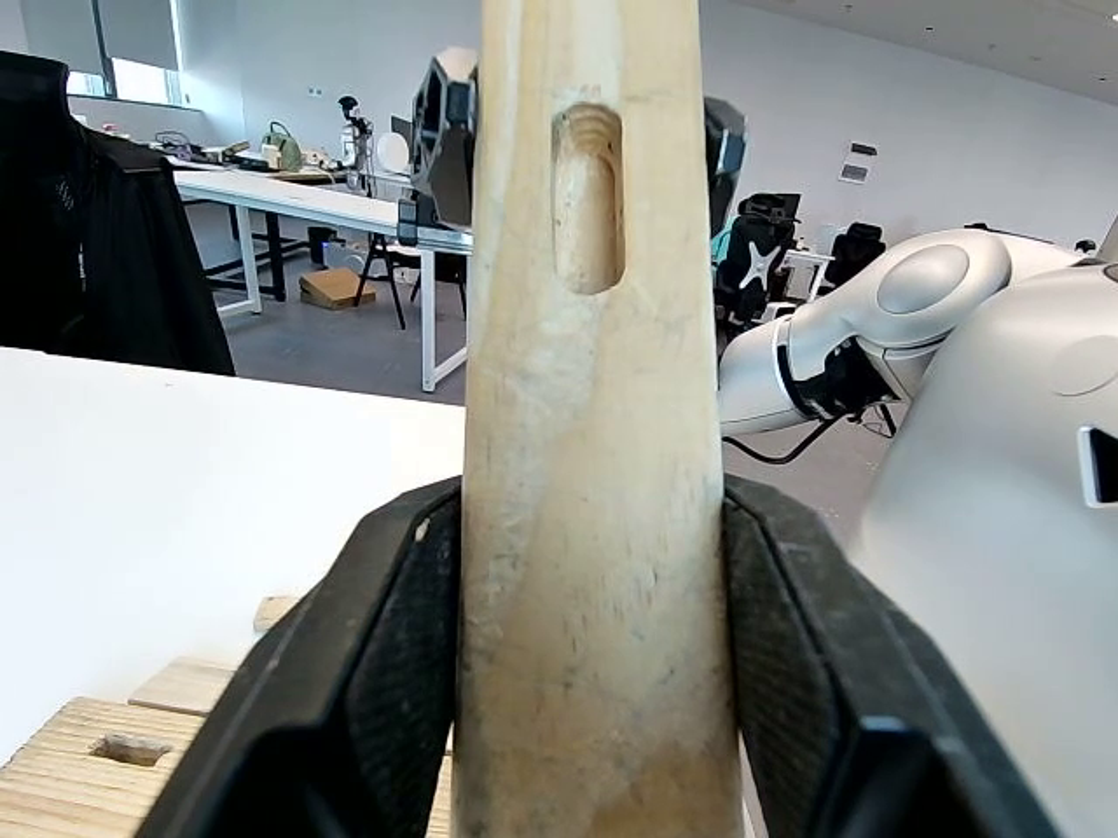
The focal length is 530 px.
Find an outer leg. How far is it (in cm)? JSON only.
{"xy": [596, 725], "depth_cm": 7.2}
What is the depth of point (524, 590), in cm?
7.5
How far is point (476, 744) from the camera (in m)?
0.07
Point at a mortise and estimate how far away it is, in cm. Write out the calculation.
Position in the image: (587, 191)
Endpoints: (588, 105), (588, 294)
Span in the image = 294 − 105 = 189 px
Actual span ≈ 3.3 cm
Depth = focal length × actual span ÷ span in the image = 530 × 3.3 ÷ 189 = 9.3 cm
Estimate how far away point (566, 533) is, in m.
0.08
